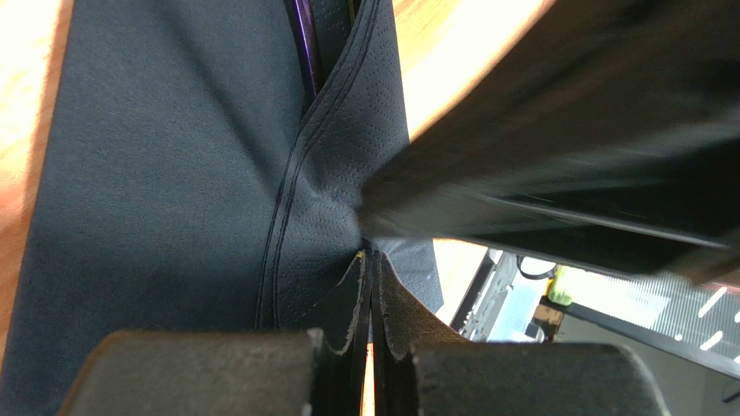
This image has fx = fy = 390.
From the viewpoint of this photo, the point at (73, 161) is 6.7 cm away.
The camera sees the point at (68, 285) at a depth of 7.1 cm.
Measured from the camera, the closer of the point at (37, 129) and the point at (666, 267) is the point at (37, 129).
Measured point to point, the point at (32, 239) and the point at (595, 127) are 9.6 cm apart.
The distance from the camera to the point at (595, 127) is 6.1 cm.
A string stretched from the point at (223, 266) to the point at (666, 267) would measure 11.1 cm.
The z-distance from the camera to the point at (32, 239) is 6.5 cm.
